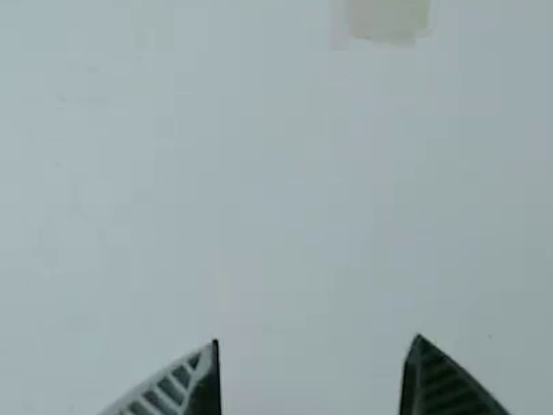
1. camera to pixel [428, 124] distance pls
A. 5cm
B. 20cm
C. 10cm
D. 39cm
D.
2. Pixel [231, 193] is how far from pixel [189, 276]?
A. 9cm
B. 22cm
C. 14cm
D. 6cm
D.
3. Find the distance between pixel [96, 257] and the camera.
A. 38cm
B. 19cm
A.
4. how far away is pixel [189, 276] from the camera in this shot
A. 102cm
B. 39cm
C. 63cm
B.
